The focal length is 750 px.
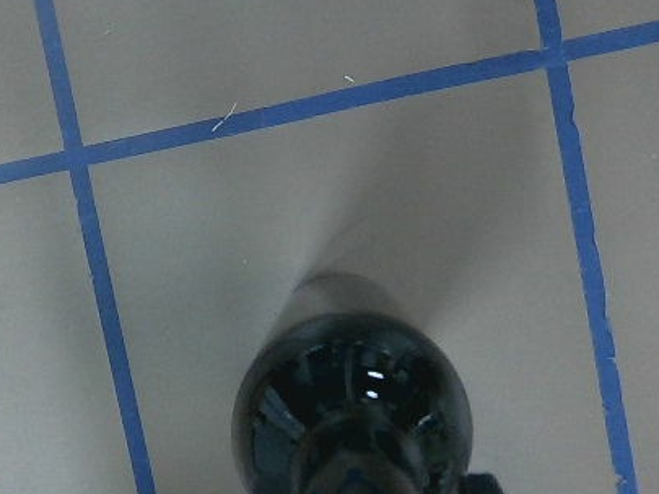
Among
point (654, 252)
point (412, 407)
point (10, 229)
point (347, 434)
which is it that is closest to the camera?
point (347, 434)

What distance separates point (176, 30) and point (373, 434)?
26.0 centimetres

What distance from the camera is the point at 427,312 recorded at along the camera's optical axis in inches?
14.65

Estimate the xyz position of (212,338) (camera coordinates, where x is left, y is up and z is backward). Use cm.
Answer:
(6.0, -4.7, -38.5)

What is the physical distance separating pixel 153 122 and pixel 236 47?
5.6 centimetres

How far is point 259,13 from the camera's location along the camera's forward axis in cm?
36.6

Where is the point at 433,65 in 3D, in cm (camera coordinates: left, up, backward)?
(-5.0, 8.7, -36.0)

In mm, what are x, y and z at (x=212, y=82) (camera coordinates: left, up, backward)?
(58, 82, -372)

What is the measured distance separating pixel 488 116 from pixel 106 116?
0.190 m

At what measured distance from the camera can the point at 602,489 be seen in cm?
37.2

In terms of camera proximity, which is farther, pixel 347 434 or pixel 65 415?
pixel 65 415

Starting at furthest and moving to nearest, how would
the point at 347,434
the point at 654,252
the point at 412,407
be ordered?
the point at 654,252 > the point at 412,407 > the point at 347,434

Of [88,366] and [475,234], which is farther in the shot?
[88,366]

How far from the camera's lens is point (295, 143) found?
370 millimetres

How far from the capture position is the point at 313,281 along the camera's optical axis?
0.374 meters

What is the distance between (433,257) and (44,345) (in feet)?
0.680

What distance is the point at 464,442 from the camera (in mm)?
223

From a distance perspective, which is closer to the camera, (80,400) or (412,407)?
(412,407)

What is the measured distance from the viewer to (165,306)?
1.265 feet

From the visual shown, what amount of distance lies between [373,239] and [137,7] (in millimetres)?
165

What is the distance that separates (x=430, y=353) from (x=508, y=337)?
0.157 meters

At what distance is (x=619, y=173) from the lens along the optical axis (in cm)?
35.6

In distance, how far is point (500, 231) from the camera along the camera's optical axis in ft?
1.196
